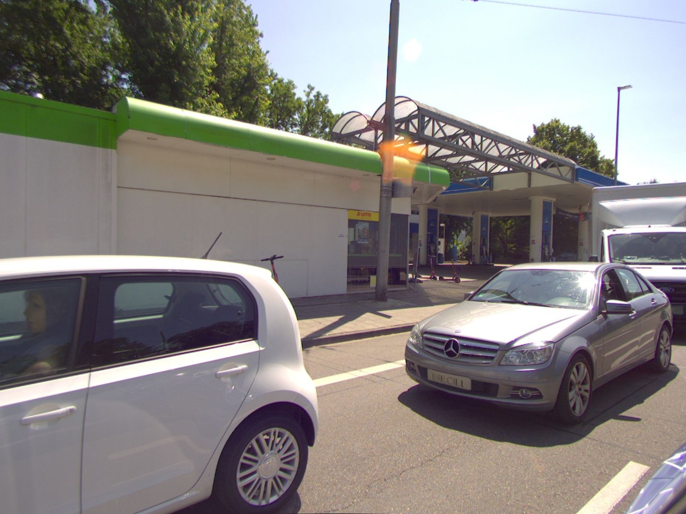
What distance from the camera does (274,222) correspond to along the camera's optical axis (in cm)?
1072

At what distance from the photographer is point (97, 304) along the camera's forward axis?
256cm

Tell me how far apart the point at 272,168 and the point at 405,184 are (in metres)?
3.56

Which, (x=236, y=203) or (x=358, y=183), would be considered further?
(x=358, y=183)

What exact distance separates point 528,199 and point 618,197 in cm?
1940

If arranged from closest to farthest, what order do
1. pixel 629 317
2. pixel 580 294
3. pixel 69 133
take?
pixel 629 317
pixel 580 294
pixel 69 133

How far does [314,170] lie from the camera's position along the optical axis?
11435 mm

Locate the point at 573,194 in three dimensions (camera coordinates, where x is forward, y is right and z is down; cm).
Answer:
(2645, 1420, -370)

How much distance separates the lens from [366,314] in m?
9.67

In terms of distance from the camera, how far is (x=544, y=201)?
26.5 meters

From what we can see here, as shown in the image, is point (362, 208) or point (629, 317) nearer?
point (629, 317)

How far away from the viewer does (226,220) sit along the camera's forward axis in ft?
32.4

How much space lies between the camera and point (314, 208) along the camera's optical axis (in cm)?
1153

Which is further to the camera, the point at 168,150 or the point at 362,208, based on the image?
the point at 362,208

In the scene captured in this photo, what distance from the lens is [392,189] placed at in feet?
38.3

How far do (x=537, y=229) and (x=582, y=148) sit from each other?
28227mm

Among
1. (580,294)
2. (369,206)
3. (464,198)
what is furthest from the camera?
(464,198)

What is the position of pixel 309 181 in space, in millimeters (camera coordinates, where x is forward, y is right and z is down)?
(11378, -900, -1938)

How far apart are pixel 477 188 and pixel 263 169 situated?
17757 millimetres

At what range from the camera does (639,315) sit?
4.92 metres

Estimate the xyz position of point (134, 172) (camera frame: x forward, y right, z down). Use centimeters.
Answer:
(851, -421, -164)

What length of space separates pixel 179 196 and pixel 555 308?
762 cm

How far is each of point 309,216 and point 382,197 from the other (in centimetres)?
204
